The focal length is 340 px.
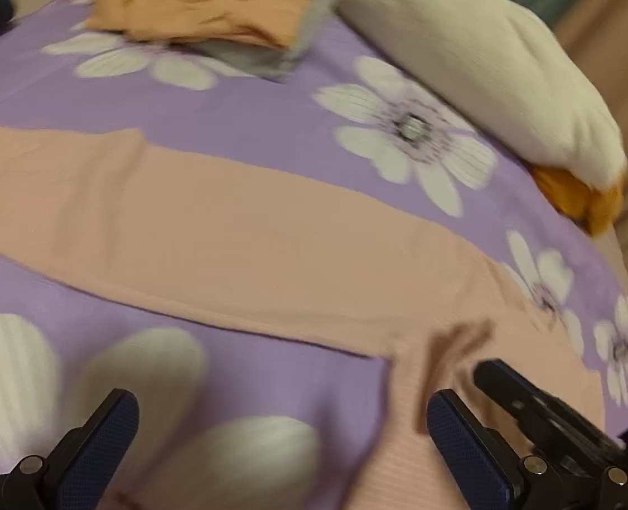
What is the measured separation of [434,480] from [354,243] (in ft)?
0.575

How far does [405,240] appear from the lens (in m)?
0.287

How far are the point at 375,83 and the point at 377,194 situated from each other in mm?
195

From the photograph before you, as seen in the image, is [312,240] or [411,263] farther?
[411,263]

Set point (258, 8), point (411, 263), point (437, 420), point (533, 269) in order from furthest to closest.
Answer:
1. point (533, 269)
2. point (258, 8)
3. point (411, 263)
4. point (437, 420)

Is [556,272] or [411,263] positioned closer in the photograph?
[411,263]

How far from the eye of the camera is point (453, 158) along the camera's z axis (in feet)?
1.358

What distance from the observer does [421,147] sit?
40.7cm

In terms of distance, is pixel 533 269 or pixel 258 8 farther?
pixel 533 269

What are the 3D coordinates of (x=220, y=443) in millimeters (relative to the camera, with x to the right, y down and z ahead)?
(-44, 89, 141)

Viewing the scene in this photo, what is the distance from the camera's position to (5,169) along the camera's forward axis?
15.3cm

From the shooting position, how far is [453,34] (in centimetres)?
33.5

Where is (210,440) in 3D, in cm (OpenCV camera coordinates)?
(-4.8, 8.7, 14.0)

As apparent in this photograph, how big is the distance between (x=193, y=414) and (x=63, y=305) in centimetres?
8.8

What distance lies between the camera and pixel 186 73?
299 millimetres

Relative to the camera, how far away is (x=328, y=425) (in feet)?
0.562

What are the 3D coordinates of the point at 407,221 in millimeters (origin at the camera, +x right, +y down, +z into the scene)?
(85, -32, 304)

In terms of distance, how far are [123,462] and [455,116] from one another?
0.500 m

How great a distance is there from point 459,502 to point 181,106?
37.7cm

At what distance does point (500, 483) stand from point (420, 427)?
0.481 ft

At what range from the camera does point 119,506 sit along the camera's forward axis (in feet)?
0.332

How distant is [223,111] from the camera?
287 millimetres

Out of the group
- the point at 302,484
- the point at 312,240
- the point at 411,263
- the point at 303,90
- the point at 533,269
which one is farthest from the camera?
the point at 533,269
